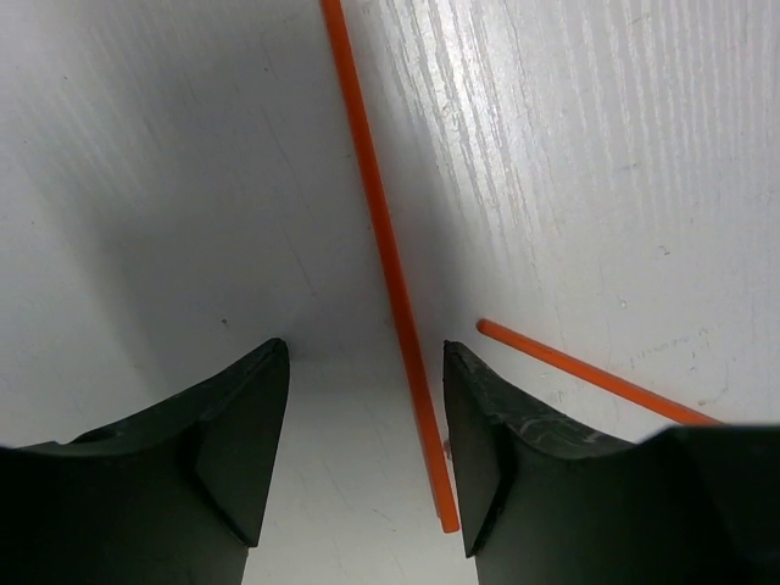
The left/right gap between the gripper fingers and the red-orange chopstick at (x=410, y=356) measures 15 millimeters to the right.
